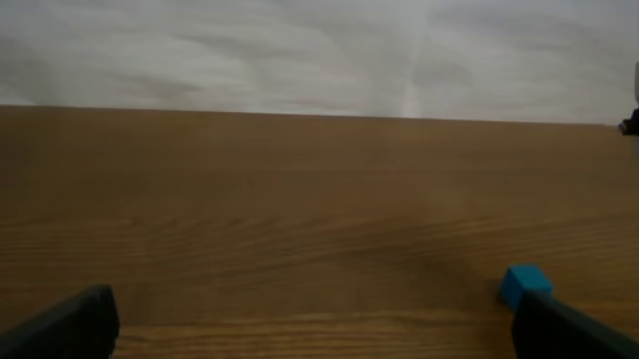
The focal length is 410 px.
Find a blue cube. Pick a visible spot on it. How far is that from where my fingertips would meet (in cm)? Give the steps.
Where the fingertips would meet: at (311, 314), depth: about 9.6 cm
Blue cube: at (525, 279), depth: about 33.2 cm
Ahead = object depth - fingertip depth = 33.2 - 9.6 = 23.6 cm
Right of the fingertips: about 17.4 cm
Down from the fingertips: about 6.0 cm
Total distance = sqrt(ahead^2 + right^2 + down^2) = sqrt(23.6^2 + 17.4^2 + 6.0^2) = 29.9 cm
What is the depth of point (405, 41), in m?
0.614
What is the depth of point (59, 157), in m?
0.473
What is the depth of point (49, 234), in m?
0.362
